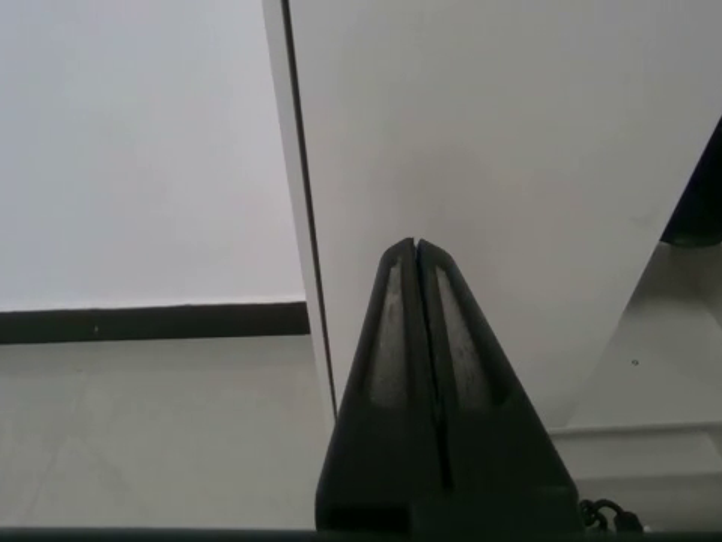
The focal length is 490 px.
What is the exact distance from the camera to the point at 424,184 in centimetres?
28.5

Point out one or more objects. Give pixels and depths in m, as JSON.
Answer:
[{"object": "floor", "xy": [107, 423], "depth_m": 0.670}]

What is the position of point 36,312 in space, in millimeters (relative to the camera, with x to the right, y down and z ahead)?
(-468, 60, 724)

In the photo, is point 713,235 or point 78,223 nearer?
point 713,235

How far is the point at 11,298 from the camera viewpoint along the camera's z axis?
2.343 ft

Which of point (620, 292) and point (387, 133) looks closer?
point (387, 133)

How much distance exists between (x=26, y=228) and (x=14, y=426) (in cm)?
27.1

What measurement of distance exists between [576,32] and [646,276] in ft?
1.679

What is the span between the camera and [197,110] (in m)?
0.533

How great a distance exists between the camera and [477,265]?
331 millimetres

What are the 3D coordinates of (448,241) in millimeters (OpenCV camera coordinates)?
(56, -19, 315)

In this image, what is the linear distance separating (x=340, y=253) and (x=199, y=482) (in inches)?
17.37

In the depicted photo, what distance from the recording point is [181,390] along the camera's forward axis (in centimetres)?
69.9

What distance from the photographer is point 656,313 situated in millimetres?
604

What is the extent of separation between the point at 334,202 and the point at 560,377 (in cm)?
27.2

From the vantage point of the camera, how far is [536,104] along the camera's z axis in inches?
10.11

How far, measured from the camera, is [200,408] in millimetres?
678
